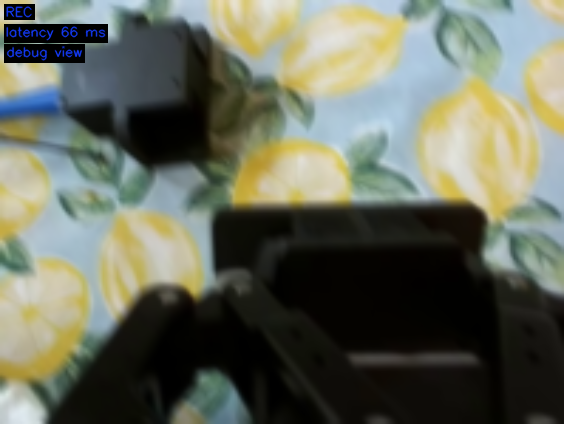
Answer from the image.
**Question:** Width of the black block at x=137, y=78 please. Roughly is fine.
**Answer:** 10 cm.

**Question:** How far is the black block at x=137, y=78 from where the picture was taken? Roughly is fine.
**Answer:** 29 cm.

